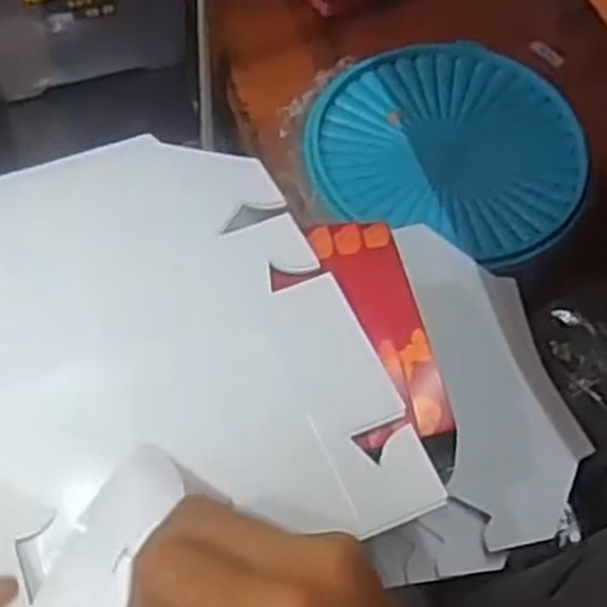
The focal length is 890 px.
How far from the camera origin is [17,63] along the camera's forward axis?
1206 millimetres

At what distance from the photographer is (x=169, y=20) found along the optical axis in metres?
1.224

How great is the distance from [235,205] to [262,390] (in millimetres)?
149

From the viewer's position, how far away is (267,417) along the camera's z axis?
0.534 metres

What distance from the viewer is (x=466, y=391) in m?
0.671

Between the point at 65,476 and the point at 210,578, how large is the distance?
274 millimetres

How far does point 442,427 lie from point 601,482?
23.1 cm

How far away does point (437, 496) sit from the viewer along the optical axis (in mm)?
512

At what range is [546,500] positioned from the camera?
24.60 inches

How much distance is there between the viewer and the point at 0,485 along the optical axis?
500 mm

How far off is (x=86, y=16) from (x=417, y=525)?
84.9 cm

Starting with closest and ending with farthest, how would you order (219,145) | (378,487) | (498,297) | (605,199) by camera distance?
(378,487), (498,297), (605,199), (219,145)

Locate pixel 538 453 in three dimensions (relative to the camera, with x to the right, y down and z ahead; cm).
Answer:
(17.0, 11.0, 64.9)

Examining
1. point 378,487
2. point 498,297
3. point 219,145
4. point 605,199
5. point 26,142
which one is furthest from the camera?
point 26,142

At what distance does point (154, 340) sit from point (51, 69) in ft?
2.592

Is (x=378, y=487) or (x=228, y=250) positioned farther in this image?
(x=228, y=250)

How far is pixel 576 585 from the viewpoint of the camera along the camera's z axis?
40.8 centimetres

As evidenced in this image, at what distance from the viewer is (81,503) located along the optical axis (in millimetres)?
498

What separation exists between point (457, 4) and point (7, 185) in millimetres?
736

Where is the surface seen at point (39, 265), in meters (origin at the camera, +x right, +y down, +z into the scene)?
(-0.177, -0.025, 0.592)

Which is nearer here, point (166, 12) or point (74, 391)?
point (74, 391)

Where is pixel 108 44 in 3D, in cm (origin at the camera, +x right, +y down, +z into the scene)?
(-26.5, -34.6, 123.3)

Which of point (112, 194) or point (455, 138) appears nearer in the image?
point (112, 194)
